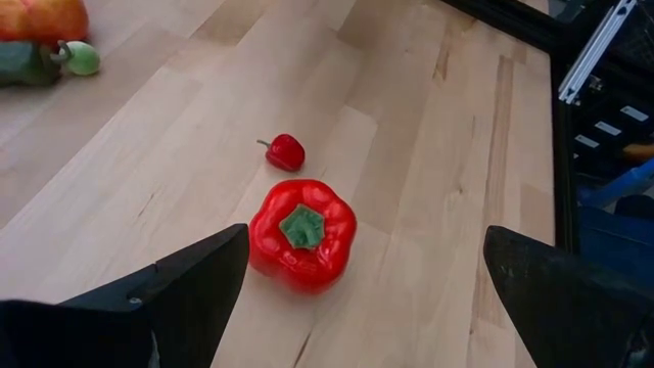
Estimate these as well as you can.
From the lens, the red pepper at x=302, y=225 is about 21.5 centimeters away.
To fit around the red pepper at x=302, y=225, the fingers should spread 6.6 centimeters.
